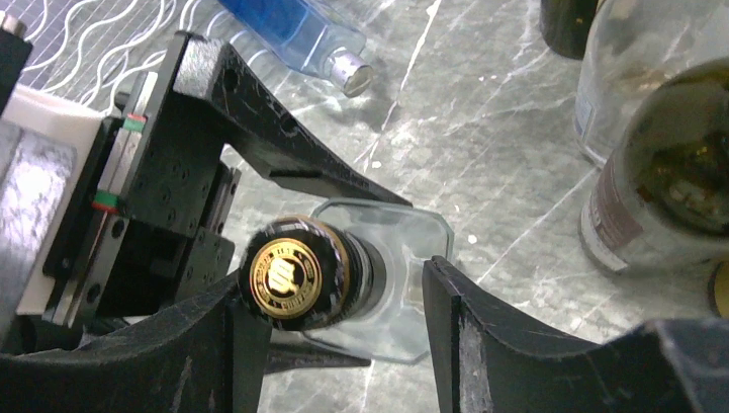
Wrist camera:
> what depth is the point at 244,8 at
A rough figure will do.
Looks like 42 cm.
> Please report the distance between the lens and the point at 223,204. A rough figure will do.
Estimated at 21 cm.
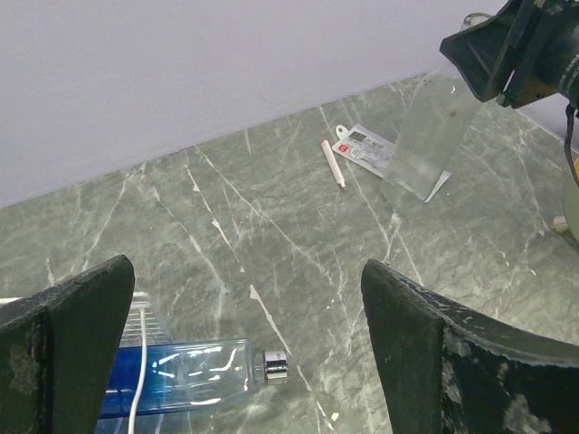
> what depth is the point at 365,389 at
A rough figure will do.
Looks like 42 cm.
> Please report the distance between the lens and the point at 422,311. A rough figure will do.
Estimated at 10 cm.
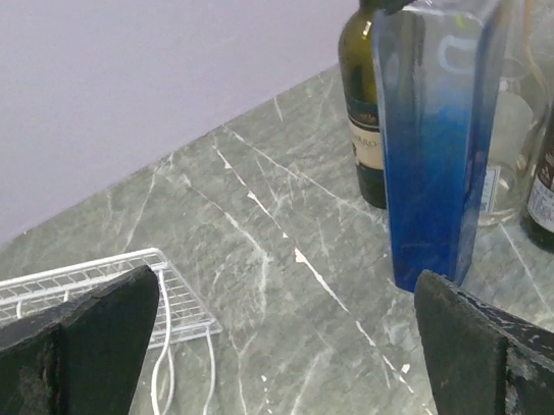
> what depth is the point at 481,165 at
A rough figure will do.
Looks like 31 cm.
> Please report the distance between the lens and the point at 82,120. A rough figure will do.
Estimated at 59 cm.
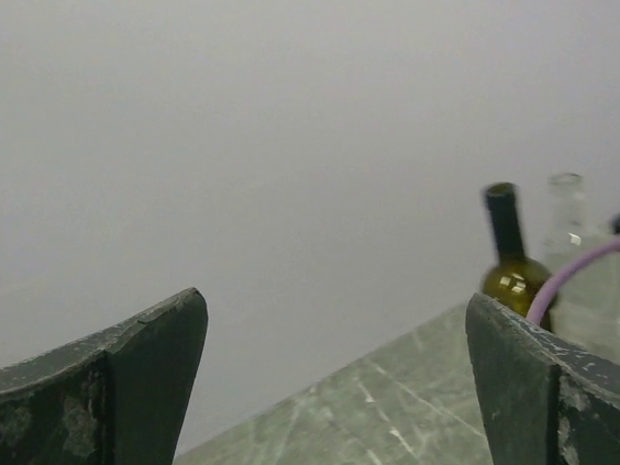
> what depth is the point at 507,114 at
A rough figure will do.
Looks like 72 cm.
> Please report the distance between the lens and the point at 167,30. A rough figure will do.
Estimated at 56 cm.
